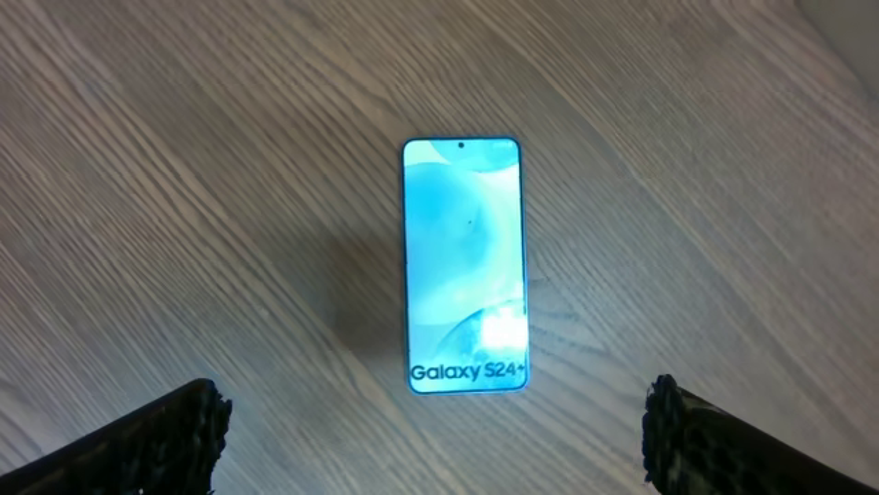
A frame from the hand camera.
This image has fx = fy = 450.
Along where the gripper points, the separation between its tips and the phone near (466, 264) is 173 millimeters.
Measured left/right from the fingertips, the phone near (466, 264) sits 16 millimeters to the right.
